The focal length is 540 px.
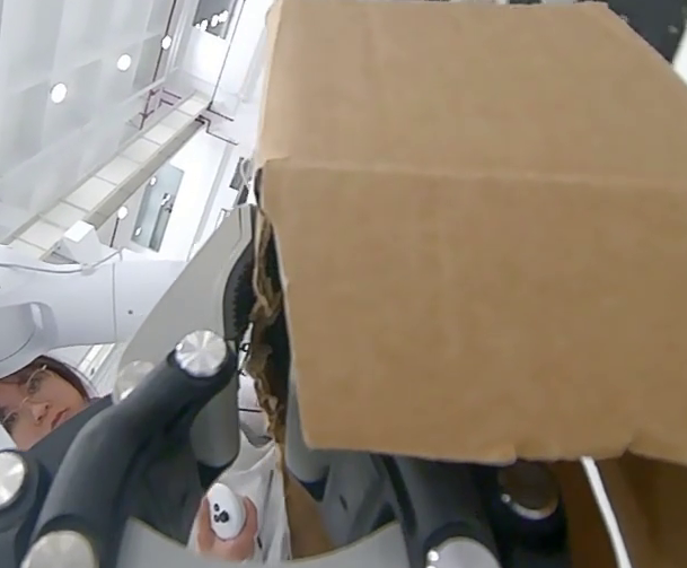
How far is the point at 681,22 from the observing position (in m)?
0.182

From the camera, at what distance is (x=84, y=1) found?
4.755 meters

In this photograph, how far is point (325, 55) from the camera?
0.091 meters

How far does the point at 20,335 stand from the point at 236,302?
525 millimetres

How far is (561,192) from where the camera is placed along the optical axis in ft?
0.230

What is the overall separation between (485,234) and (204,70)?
6989 mm

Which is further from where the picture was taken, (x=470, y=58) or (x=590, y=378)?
(x=470, y=58)

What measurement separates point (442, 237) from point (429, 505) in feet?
0.104

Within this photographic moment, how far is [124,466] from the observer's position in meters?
0.070

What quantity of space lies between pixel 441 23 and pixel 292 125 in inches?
1.92

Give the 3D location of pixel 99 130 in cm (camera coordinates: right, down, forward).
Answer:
(-290.0, -178.8, 586.9)

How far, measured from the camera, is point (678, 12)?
182 mm

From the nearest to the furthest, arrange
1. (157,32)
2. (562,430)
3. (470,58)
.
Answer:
1. (562,430)
2. (470,58)
3. (157,32)

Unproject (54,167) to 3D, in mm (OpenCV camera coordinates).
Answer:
(-3183, -1246, 5435)

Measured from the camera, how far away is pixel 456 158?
72 millimetres

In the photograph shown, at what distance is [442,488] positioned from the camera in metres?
0.070

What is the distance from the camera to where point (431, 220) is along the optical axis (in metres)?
0.068

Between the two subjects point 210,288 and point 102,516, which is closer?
point 102,516

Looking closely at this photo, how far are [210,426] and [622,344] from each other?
2.33 inches

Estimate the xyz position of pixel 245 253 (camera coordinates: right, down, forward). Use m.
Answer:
(-0.020, -0.006, 0.104)

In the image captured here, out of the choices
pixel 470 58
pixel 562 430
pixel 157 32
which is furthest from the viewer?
pixel 157 32

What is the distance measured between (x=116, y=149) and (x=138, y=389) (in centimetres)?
698.9
